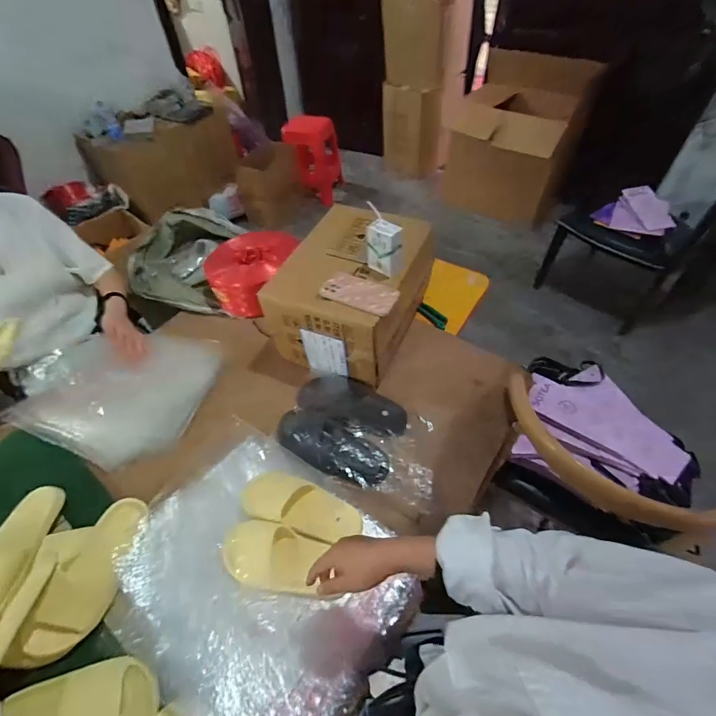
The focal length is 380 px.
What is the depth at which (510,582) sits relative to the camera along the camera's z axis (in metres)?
0.397

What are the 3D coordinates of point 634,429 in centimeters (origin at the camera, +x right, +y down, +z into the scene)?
(65.4, 16.9, 90.2)

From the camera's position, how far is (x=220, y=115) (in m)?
2.010

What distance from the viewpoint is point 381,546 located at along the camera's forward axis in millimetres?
486

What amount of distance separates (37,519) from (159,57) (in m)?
2.135

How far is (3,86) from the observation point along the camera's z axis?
1.667 metres

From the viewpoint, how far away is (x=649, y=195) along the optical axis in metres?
1.447

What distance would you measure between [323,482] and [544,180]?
6.068 feet

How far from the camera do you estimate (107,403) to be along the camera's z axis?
921mm

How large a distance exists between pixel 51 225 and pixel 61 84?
131.9 cm

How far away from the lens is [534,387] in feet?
3.271

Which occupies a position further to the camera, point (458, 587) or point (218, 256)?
point (218, 256)

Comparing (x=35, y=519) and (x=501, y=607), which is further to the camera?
(x=35, y=519)

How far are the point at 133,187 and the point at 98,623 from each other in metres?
2.030

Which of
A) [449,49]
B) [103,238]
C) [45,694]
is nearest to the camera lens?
[45,694]

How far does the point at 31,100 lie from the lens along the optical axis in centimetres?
174.7

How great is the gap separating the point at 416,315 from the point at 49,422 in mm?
930

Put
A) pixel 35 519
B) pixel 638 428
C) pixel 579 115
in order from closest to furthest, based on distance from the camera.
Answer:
pixel 35 519, pixel 638 428, pixel 579 115

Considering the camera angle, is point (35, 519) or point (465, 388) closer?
point (35, 519)

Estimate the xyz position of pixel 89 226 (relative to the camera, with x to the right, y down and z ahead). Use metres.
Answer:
(-1.313, -0.641, 1.861)

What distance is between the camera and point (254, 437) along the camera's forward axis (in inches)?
33.14

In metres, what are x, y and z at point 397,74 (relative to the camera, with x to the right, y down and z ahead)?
(0.228, -1.628, 2.186)

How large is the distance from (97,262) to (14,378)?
38.5cm
